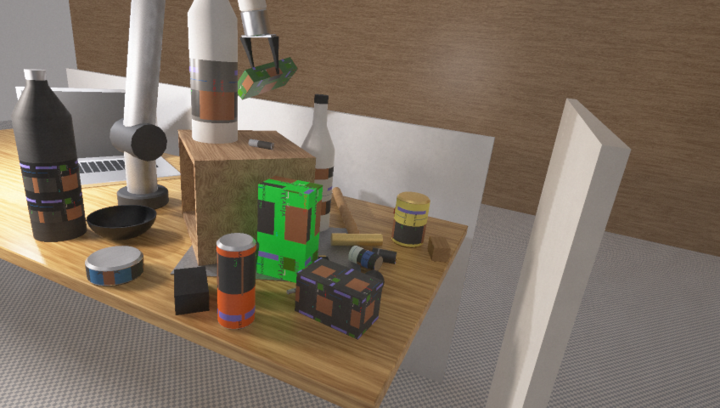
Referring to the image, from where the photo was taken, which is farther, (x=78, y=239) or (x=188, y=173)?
(x=188, y=173)

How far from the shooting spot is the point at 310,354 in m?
0.571

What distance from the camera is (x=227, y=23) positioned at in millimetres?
757

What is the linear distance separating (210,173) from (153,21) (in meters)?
0.419

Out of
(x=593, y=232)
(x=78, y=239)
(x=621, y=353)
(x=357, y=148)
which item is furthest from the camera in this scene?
(x=621, y=353)

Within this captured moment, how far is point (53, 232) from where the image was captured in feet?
2.566

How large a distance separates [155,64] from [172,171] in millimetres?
396

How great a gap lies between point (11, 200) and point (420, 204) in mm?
931

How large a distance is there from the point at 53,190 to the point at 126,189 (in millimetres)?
226

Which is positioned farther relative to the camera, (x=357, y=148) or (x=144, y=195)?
(x=357, y=148)

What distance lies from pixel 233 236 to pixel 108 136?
3.063 feet

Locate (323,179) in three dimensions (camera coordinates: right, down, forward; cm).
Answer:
(-8.1, -5.3, 90.7)

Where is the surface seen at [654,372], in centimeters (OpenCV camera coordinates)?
(109.9, 62.9, 154.6)

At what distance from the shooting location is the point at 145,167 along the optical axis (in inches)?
37.54

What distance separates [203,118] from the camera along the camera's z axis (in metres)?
0.799

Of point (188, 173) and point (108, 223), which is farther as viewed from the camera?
point (188, 173)

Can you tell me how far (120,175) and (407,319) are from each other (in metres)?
0.918

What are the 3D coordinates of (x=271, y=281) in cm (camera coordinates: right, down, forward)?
(-15.7, 13.8, 73.4)

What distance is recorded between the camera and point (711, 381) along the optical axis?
1.533m

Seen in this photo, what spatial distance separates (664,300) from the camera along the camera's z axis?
2074 mm

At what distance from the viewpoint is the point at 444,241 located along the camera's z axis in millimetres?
892

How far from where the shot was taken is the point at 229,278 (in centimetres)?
56.8

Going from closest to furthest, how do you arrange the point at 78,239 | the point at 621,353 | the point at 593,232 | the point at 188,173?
the point at 593,232, the point at 78,239, the point at 188,173, the point at 621,353
